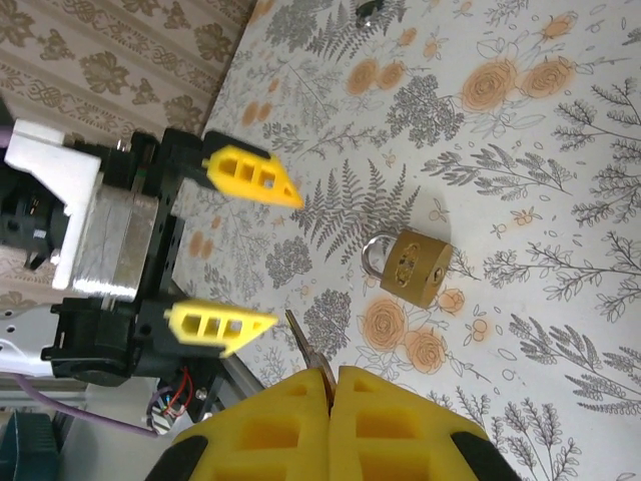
A grasp on the padlock requires a jaw opening of about 5 cm.
